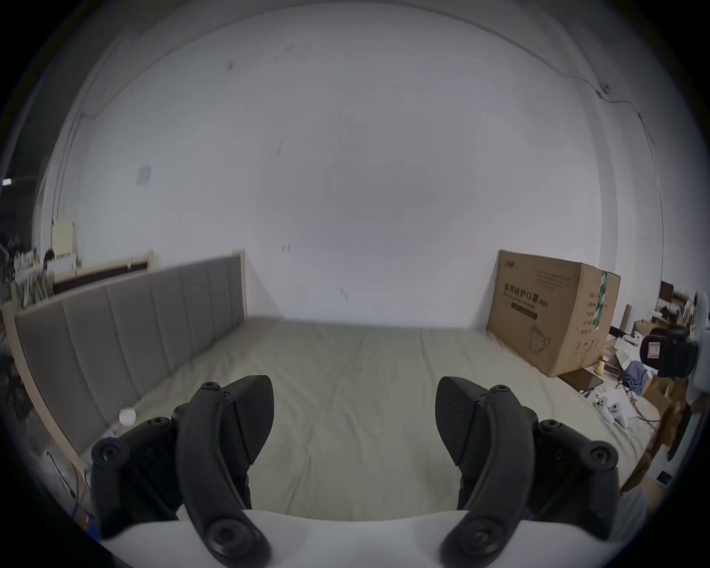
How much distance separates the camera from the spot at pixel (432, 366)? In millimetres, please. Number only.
756
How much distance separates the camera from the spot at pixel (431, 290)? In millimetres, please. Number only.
1144
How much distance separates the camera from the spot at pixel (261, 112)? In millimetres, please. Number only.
926
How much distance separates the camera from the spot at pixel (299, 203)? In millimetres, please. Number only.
1056
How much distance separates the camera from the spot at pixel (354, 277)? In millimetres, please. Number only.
1136
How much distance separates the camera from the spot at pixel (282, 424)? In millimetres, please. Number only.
441
